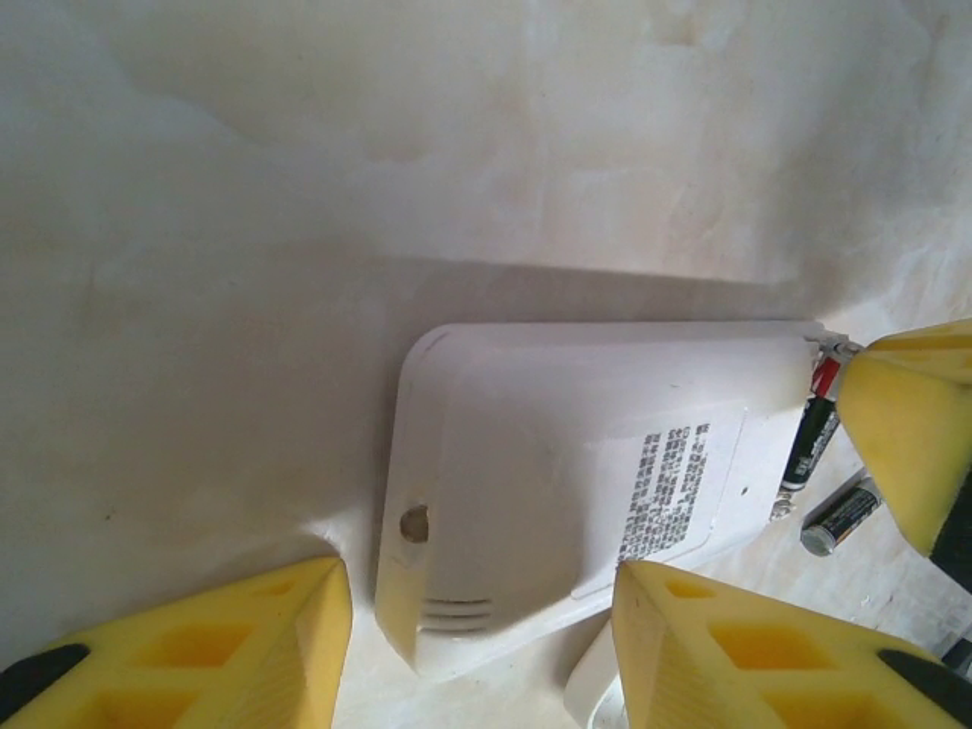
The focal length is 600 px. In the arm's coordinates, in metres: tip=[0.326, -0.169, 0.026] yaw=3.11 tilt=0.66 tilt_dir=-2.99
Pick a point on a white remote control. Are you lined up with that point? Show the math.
White remote control: at (562, 471)
Spot straight below the gripper: (481, 587)
Error right in the picture ≈ 0.010 m
Error up in the picture ≈ 0.020 m
Picture right, in the arm's axes = (cos(yaw), sin(yaw)) = (cos(3.11), sin(3.11)) = (-1.000, 0.032)
Picture up, in the arm's axes = (-sin(yaw), cos(yaw)) = (-0.032, -1.000)
Move = error right × picture right + error up × picture up = 0.010 × (-1.000, 0.032) + 0.020 × (-0.032, -1.000) = (-0.011, -0.020) m
Goal = tip + move = (0.326, -0.169) + (-0.011, -0.020) = (0.315, -0.189) m
Distance to move = √((-0.011)² + (-0.020)²) = 0.023 m
Lined up (within 0.02 m)? 0.023 ≥ 0.02, so no
